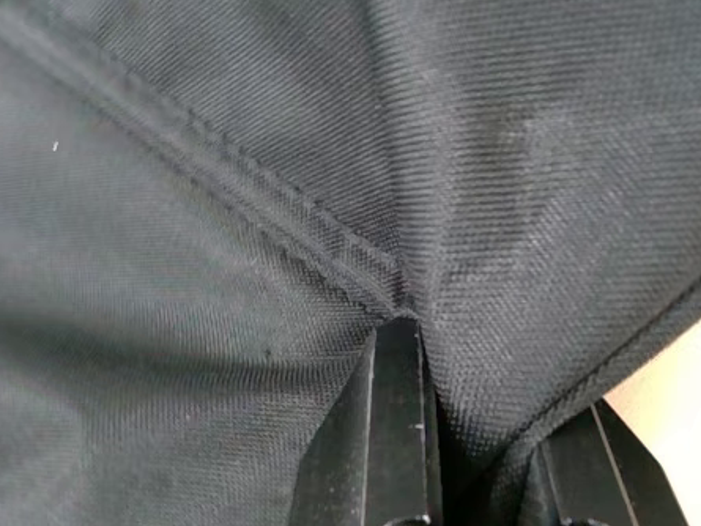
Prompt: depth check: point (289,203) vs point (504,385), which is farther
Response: Probably point (289,203).

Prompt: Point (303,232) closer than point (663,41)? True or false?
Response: False.

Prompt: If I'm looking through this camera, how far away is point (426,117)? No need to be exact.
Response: The depth is 8cm.

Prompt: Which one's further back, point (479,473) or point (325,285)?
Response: My answer is point (325,285).

